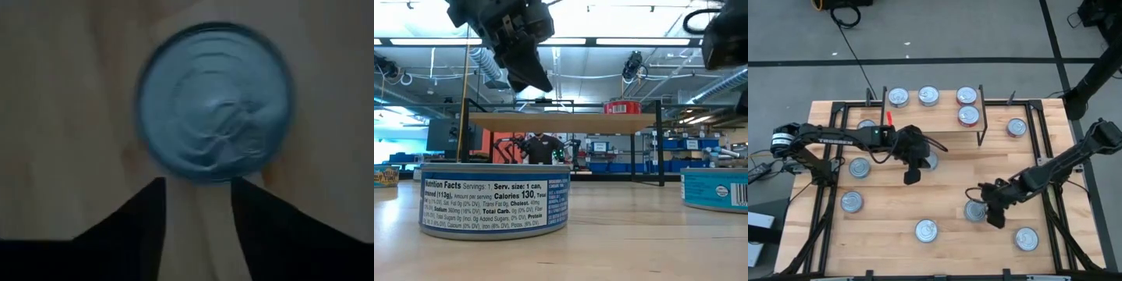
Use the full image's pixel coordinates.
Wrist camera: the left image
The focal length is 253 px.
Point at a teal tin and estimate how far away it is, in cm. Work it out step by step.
Position in the image: (214, 101)
Edge pixels: (214, 30), (214, 181)
Size in the image = 181 − 30 = 151 px
True size ≈ 8.3 cm
Distance = focal length × true size ÷ size in the image = 253 × 8.3 ÷ 151 = 13.9 cm
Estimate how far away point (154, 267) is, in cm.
7.6
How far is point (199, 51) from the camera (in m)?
0.141
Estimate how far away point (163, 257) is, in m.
0.180
